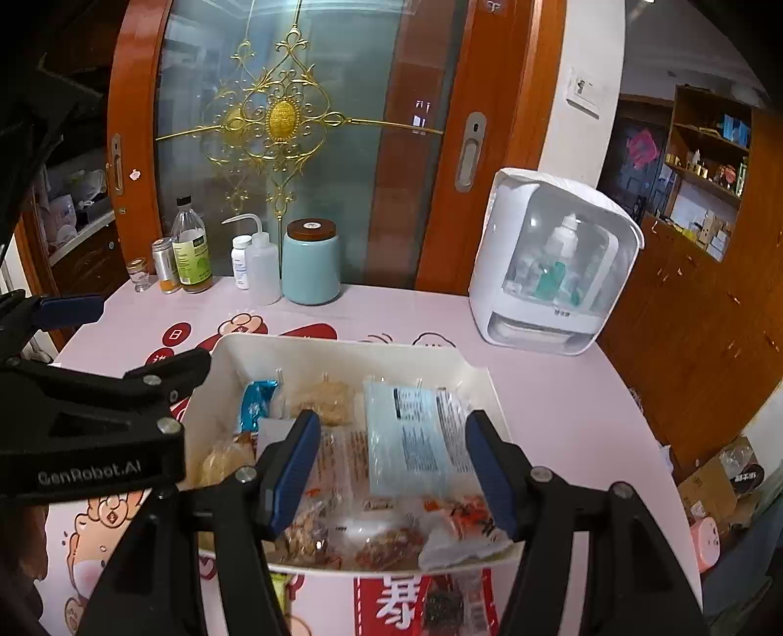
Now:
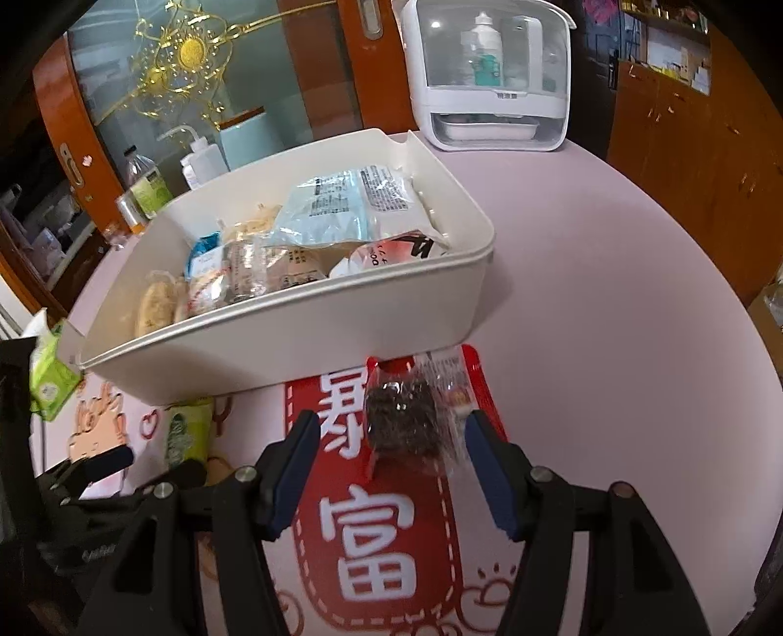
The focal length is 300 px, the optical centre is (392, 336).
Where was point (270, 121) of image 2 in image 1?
[338, 245]
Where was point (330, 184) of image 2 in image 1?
[408, 403]
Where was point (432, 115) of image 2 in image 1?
[493, 313]
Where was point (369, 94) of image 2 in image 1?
[434, 246]
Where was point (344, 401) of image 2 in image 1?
[401, 594]
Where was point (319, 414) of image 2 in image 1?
[381, 600]
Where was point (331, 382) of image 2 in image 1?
[391, 580]
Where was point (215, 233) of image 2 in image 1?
[272, 383]
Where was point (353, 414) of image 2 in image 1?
[406, 602]
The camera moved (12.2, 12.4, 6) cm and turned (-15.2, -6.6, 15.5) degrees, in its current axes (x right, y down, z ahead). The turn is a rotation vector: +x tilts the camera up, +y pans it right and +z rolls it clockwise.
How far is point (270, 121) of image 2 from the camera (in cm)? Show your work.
In image 1: (338, 245)
Lens distortion: too large to triangulate
Depth ≈ 39.7 cm
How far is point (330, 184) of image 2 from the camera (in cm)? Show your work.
In image 1: (408, 403)
Lens distortion: too large to triangulate
Depth ≈ 26.0 cm
